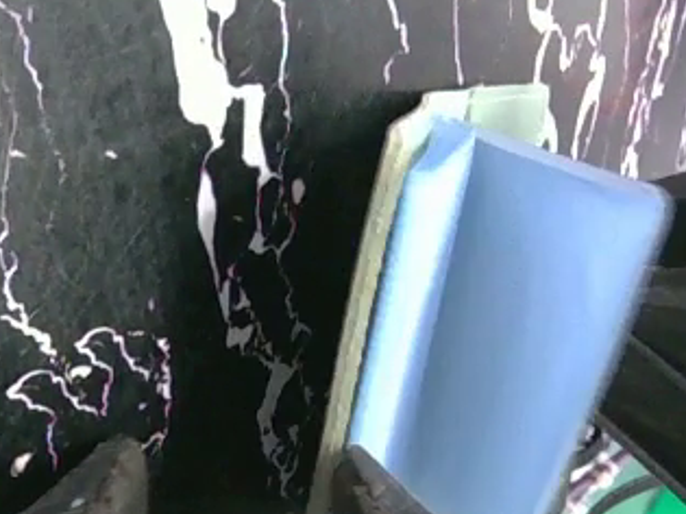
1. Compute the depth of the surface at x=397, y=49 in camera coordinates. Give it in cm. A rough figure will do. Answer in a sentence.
The z-distance from the camera to the surface at x=397, y=49 is 19 centimetres.
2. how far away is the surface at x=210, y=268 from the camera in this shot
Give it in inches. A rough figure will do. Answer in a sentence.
The camera is separated from the surface at x=210, y=268 by 6 inches.
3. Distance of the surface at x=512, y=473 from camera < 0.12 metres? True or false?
false
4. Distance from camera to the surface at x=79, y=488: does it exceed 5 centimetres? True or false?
true
